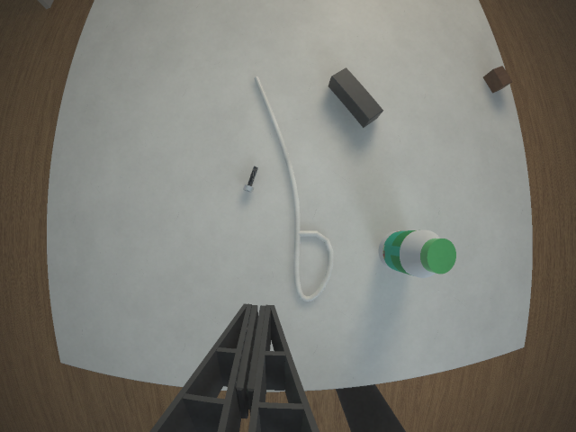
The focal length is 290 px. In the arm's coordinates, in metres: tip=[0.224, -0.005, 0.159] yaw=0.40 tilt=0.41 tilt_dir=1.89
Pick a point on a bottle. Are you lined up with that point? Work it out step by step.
Bottle: at (417, 253)
Spot straight below the gripper: (274, 262)
Gap right in the image ≈ 0.125 m
Gap up in the image ≈ 0.016 m
Image right, in the arm's axes = (cos(yaw), sin(yaw)) = (cos(0.40), sin(0.40)) = (0.921, 0.389)
Image up, in the arm's axes = (-sin(yaw), cos(yaw)) = (-0.389, 0.921)
Move = gap right × image right + gap up × image up = 0.125 × (0.921, 0.389) + 0.016 × (-0.389, 0.921) = (0.109, 0.063) m
Target = tip + move = (0.224, -0.005) + (0.109, 0.063) = (0.333, 0.058) m
Distance to move = √(0.109² + 0.063²) = 0.126 m
Lined up (within 0.02 m)? 0.126 ≥ 0.02, so no
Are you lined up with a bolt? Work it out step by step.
Bolt: at (251, 180)
Spot straight below the gripper: (274, 262)
Gap right in the image ≈ -0.028 m
Gap up in the image ≈ 0.089 m
Image right, in the arm's axes = (cos(yaw), sin(yaw)) = (cos(0.40), sin(0.40)) = (0.921, 0.389)
Image up, in the arm's axes = (-sin(yaw), cos(yaw)) = (-0.389, 0.921)
Move = gap right × image right + gap up × image up = -0.028 × (0.921, 0.389) + 0.089 × (-0.389, 0.921) = (-0.060, 0.071) m
Target = tip + move = (0.224, -0.005) + (-0.060, 0.071) = (0.164, 0.066) m
Distance to move = √((-0.060)² + 0.071²) = 0.093 m
Lined up (within 0.02 m)? 0.093 ≥ 0.02, so no
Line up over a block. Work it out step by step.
Block: at (355, 97)
Spot straight below the gripper: (274, 262)
Gap right in the image ≈ 0.086 m
Gap up in the image ≈ 0.185 m
Image right, in the arm's axes = (cos(yaw), sin(yaw)) = (cos(0.40), sin(0.40)) = (0.921, 0.389)
Image up, in the arm's axes = (-sin(yaw), cos(yaw)) = (-0.389, 0.921)
Move = gap right × image right + gap up × image up = 0.086 × (0.921, 0.389) + 0.185 × (-0.389, 0.921) = (0.007, 0.204) m
Target = tip + move = (0.224, -0.005) + (0.007, 0.204) = (0.231, 0.199) m
Distance to move = √(0.007² + 0.204²) = 0.204 m
Lined up to begin with (within 0.02 m)? 0.204 ≥ 0.02, so no
